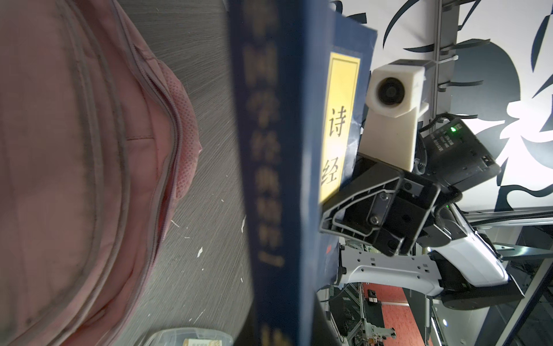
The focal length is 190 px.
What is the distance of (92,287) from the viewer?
130 millimetres

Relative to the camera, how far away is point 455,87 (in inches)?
18.51

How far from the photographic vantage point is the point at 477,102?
480mm

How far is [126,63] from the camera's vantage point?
0.528 ft

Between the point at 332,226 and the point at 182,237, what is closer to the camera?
the point at 332,226

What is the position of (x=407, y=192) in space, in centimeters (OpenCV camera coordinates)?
(9.9, 2.0, 15.3)

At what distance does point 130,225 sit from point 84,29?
0.140 m

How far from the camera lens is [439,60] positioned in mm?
448

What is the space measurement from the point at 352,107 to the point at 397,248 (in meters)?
0.112

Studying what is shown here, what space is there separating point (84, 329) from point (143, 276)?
0.040m

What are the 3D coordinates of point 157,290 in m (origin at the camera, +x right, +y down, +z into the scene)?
(-0.134, 0.124, 0.205)

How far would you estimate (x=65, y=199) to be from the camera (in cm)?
12.0

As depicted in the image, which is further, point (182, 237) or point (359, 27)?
point (182, 237)

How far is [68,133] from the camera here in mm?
123

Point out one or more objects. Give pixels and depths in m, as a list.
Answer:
- bag (75, 149): 0.125 m

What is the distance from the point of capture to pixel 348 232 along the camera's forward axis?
14.5 centimetres

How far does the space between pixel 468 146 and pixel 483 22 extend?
419 millimetres

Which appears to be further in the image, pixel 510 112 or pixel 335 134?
pixel 510 112
